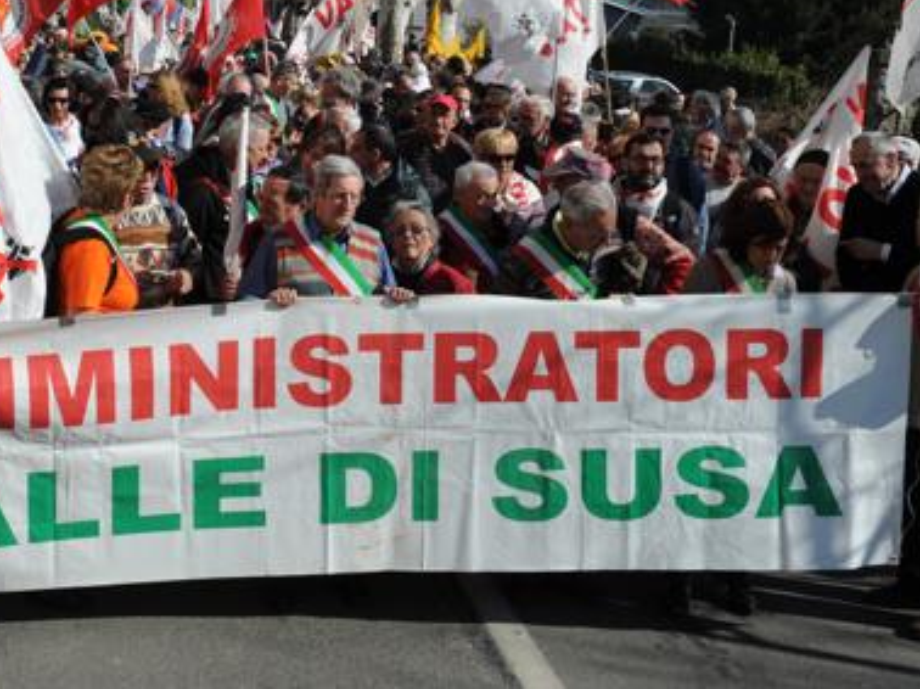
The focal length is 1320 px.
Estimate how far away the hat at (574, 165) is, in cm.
515.0
